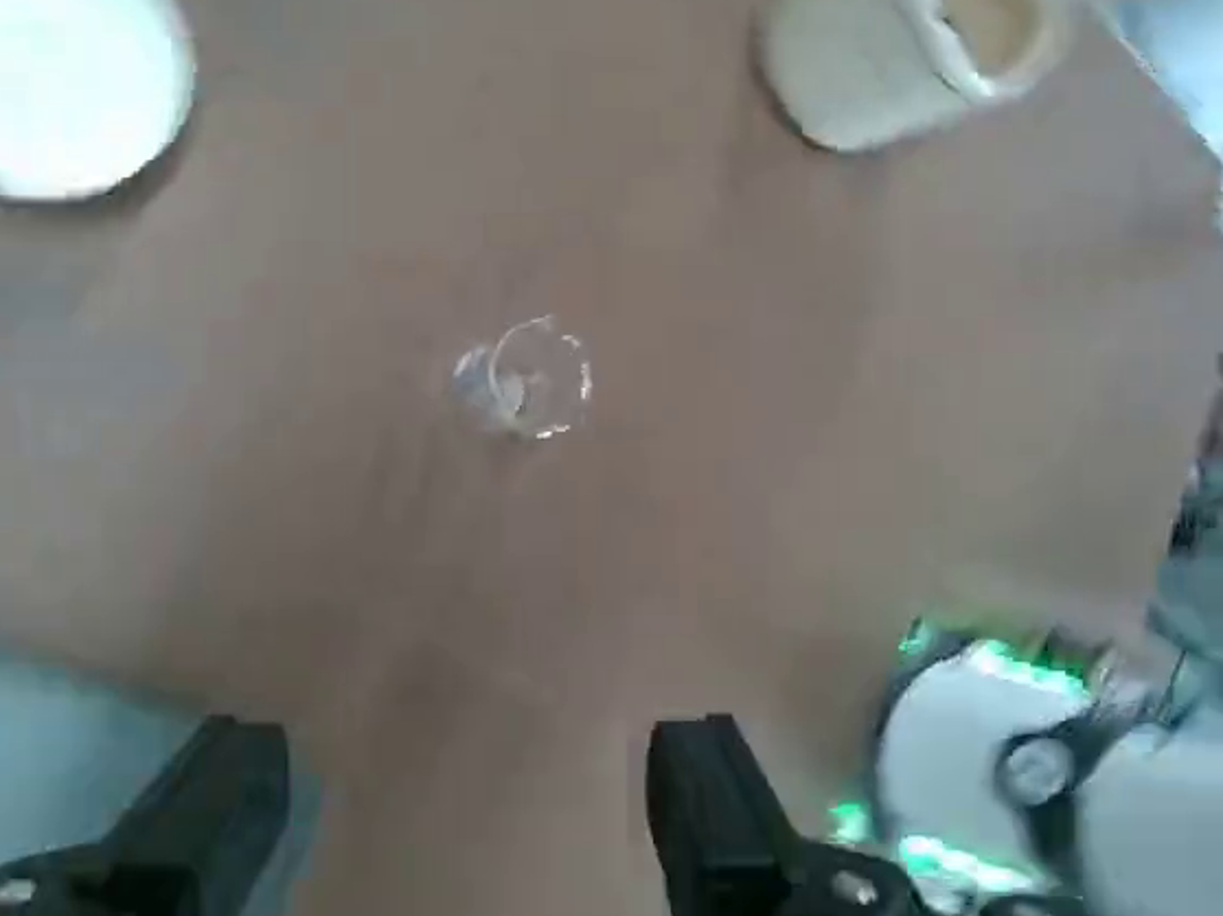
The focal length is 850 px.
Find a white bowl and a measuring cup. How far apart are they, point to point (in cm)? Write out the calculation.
White bowl: pixel (25, 64), depth ≈ 38.3 cm
Measuring cup: pixel (524, 380), depth ≈ 51.3 cm
Offset in the image plane ≈ 26.2 cm
Depth offset = 51.3 - 38.3 = 13.0 cm
Straight-line distance = √(offset in the image plane² + depth offset²) = √(26.2² + 13.0²) = 29.2 cm
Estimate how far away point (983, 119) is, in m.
0.69
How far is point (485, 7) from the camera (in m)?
0.50
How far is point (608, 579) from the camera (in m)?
0.54
